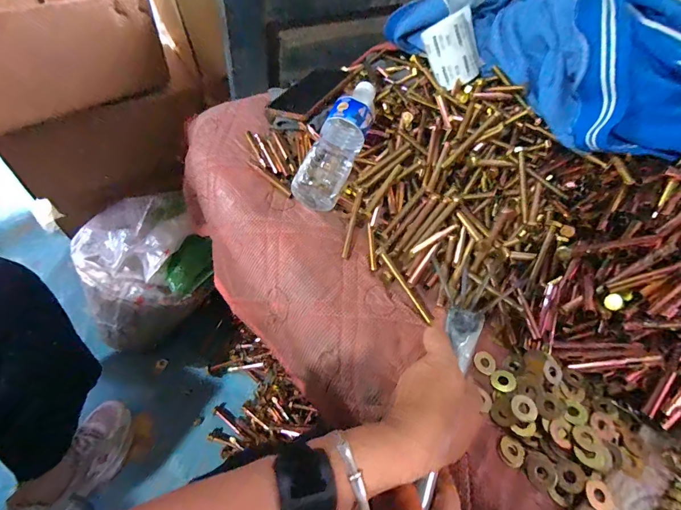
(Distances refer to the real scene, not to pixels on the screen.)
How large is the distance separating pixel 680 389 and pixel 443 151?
380mm

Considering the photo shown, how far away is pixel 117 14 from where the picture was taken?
578mm

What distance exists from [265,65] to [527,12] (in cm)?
45.9

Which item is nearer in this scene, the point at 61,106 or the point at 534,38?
the point at 534,38

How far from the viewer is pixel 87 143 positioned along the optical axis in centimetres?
67.9

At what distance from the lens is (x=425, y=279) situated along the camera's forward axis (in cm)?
42.8

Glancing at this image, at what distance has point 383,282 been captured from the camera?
0.420 m

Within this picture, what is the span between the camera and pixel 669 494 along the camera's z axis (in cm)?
31.7

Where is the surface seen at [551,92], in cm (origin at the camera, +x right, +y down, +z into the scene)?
(27.5, -21.2, 45.2)

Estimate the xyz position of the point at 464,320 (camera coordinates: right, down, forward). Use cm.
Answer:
(12.5, 6.6, 35.0)

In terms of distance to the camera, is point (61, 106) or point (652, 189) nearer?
point (652, 189)

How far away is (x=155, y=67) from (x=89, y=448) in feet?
2.284

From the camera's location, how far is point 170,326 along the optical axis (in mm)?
814

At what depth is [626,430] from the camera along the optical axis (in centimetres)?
34.5

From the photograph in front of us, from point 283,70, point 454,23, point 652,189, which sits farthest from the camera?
point 283,70

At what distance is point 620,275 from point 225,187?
49.0 cm

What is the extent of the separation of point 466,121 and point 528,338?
0.995 feet

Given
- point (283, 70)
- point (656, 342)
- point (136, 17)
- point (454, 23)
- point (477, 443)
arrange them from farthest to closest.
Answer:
point (283, 70) > point (136, 17) > point (454, 23) > point (656, 342) > point (477, 443)

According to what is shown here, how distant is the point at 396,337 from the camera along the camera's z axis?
0.381 metres

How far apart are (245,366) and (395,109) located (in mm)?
627

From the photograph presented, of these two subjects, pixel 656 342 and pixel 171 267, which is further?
pixel 171 267

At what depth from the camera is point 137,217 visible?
0.759 metres

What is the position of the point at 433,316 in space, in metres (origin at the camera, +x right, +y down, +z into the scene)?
(0.109, 0.071, 0.405)
